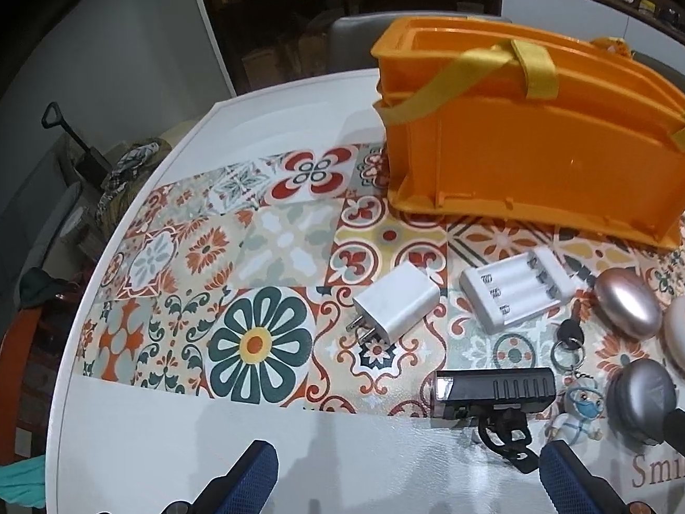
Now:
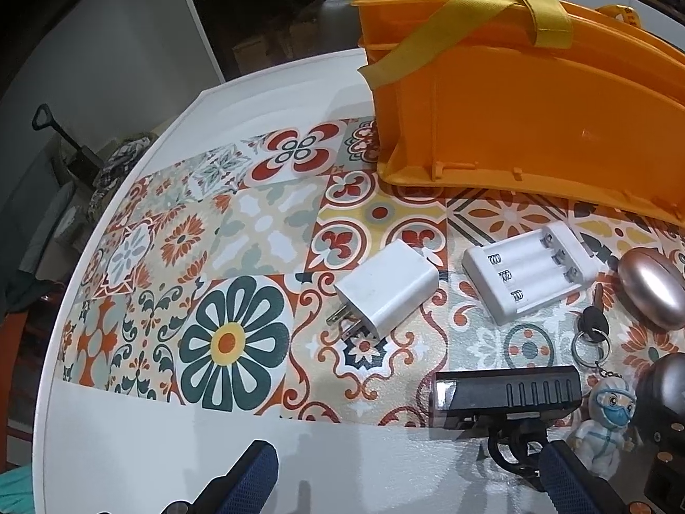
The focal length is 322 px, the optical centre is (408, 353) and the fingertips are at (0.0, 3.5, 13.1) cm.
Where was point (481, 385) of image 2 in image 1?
[473, 382]
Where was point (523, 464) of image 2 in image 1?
[508, 446]
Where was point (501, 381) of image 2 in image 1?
[489, 378]
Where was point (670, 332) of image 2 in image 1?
[641, 341]
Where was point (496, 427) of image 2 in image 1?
[485, 415]
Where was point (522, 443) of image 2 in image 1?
[507, 430]
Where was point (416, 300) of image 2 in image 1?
[420, 312]
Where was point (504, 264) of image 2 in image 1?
[495, 283]
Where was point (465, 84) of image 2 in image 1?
[465, 129]
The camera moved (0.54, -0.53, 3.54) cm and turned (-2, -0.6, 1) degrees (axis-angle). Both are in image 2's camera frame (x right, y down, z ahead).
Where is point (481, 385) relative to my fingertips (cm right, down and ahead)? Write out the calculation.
In image 1: (473, 382)
Lens distortion: too large to triangulate
Depth ≈ 13.8 cm
Right of the camera = (x - centre x) · depth / focal length = (481 - 408) · 13.8 / 322 = 3.1 cm
Down from the camera = (y - centre y) · depth / focal length = (385 - 353) · 13.8 / 322 = 1.4 cm
Offset = (right, down, depth) - fingertips = (3.1, 1.4, 13.8) - (0.0, 3.5, 13.1) = (3.1, -2.1, 0.7) cm
Between the fingers? maybe
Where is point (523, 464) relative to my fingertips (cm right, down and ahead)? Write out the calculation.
In image 1: (508, 446)
Lens distortion: large, but it has little effect on this depth
Corrected for the turn = (508, 446) rotated by (2, 0.6, -1) degrees = (512, 432)
Disparity in y = 432 - 464 = -32 px
Pixels from centre = 432 - 353 = 79 px
Depth = (focal length · move down - pixels from centre · move ahead) / disparity = (322 · (-0.53) - 79 · 3.54) / (-32) = (-170.66 - 279.66) / (-32) = -450.32 / (-32) = 14.1 cm
Right of the camera ≈ 5.5 cm
Down from the camera ≈ 5.3 cm
Offset = (right, down, depth) - fingertips = (5.5, 5.3, 14.1) - (0.0, 3.5, 13.1) = (5.5, 1.8, 1.0) cm
Between the fingers? no
